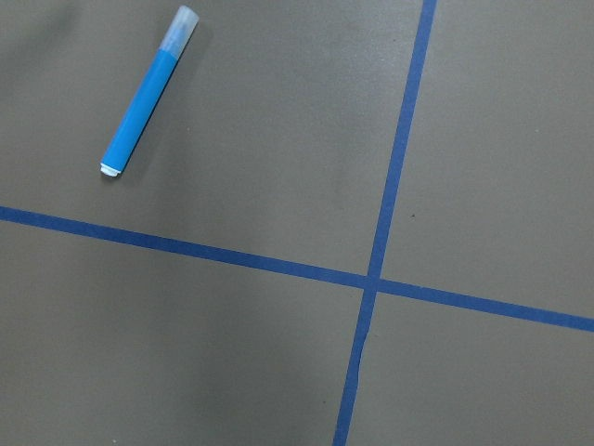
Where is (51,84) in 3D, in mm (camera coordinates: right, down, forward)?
(-182, -102, 317)

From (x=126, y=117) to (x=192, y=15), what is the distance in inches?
3.48

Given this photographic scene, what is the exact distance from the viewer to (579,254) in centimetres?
32.8

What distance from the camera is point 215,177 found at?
32.1 centimetres

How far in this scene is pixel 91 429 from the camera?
320 millimetres

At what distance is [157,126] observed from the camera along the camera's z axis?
1.047ft

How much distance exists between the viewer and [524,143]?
12.84 inches

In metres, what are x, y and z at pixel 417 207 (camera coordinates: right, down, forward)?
(0.091, -0.010, 0.325)

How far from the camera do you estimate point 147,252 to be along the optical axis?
1.050 feet

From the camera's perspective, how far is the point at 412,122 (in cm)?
32.4

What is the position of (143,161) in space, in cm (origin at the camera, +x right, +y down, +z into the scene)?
(-11.5, -4.5, 31.9)

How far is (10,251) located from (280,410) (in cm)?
23.4

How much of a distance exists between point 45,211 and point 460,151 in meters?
0.314

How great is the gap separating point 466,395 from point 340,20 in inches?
11.79

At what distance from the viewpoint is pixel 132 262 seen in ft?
1.050

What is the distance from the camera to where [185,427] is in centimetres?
32.2

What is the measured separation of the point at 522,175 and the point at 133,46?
0.308 m

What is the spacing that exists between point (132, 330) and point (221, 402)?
0.086 metres
